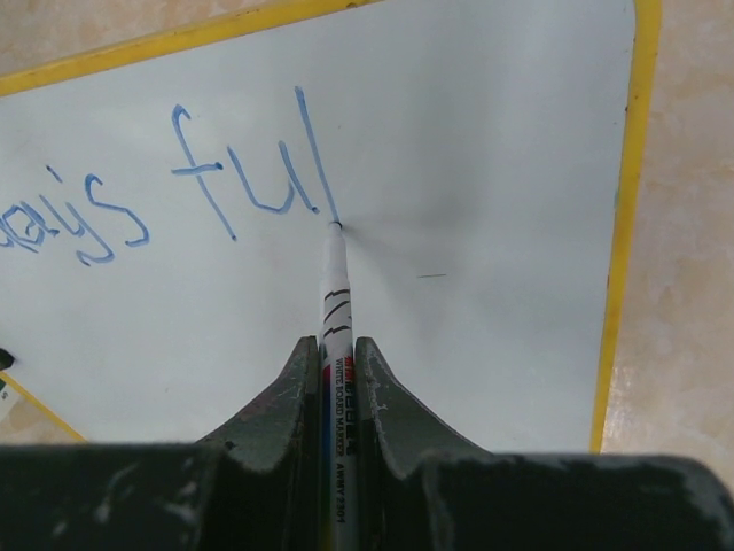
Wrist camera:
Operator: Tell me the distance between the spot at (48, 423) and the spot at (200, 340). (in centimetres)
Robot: 27.8
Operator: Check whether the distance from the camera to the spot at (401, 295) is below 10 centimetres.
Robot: no
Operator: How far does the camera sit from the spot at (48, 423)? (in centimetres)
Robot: 42.0
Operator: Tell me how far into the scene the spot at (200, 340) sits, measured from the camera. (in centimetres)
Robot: 24.6
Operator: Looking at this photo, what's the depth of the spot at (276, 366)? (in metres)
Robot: 0.253
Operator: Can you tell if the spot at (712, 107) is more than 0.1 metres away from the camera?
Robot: yes
